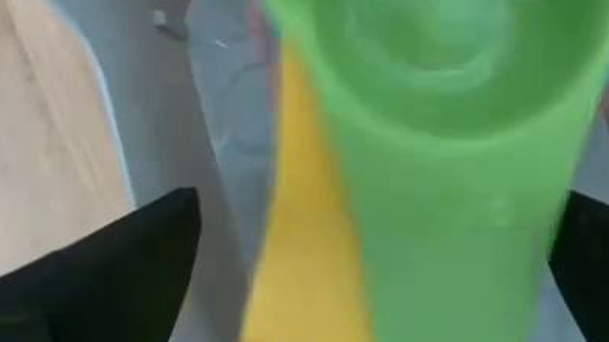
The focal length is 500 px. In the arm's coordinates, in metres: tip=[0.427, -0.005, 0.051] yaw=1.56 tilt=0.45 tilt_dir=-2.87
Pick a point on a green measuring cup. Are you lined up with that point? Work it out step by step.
Green measuring cup: pixel (471, 25)
Spot straight below the gripper: (367, 207)
Offset right in the image ≈ 0.020 m
Offset up in the image ≈ 0.035 m
Image right, in the arm's axes = (cos(yaw), sin(yaw)) = (cos(1.56), sin(1.56)) = (0.011, 1.000)
Image up, in the arm's axes = (-sin(yaw), cos(yaw)) = (-1.000, 0.011)
Move = offset right * image right + offset up * image up = 0.020 * (0.011, 1.000) + 0.035 * (-1.000, 0.011) = (-0.035, 0.020) m
Goal = tip + move = (0.427, -0.005) + (-0.035, 0.020) = (0.392, 0.015) m
Distance to move = sqrt((-0.035)^2 + 0.020^2) = 0.040 m
Lined up (within 0.02 m)? 0.040 >= 0.02, so no
